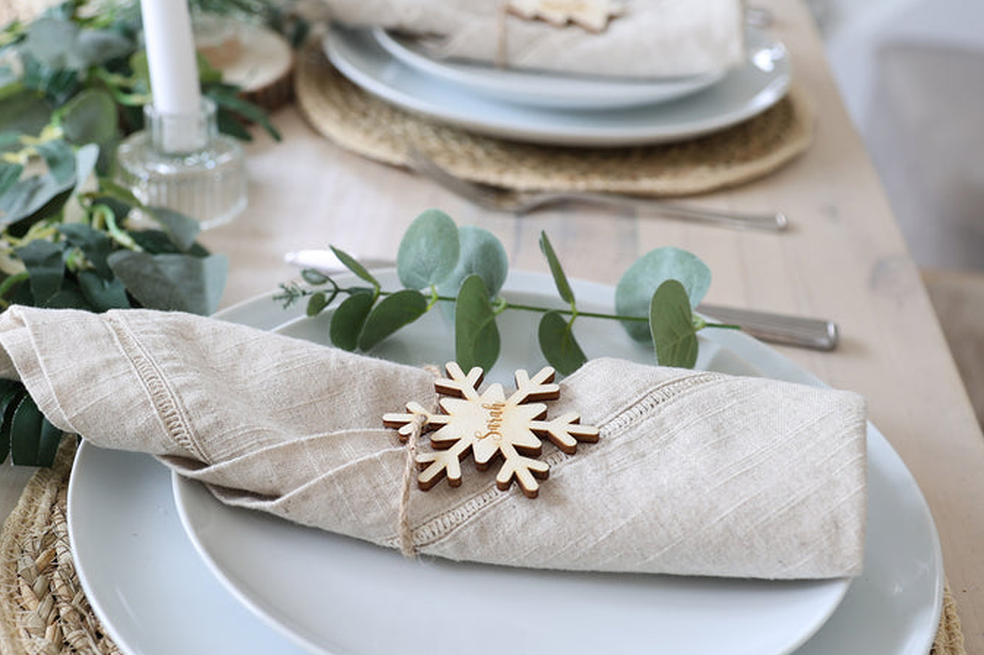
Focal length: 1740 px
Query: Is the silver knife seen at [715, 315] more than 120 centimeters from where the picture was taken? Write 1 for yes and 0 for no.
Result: 0
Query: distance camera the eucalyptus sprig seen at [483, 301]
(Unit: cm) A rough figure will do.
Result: 68 centimeters, roughly.
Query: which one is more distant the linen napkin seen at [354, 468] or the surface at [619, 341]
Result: It's the surface at [619, 341].
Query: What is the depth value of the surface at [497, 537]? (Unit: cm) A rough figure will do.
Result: It's 59 centimeters away.
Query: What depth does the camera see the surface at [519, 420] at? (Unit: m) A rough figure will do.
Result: Estimated at 0.62 meters.
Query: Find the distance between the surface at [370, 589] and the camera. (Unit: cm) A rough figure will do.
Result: It's 59 centimeters away.
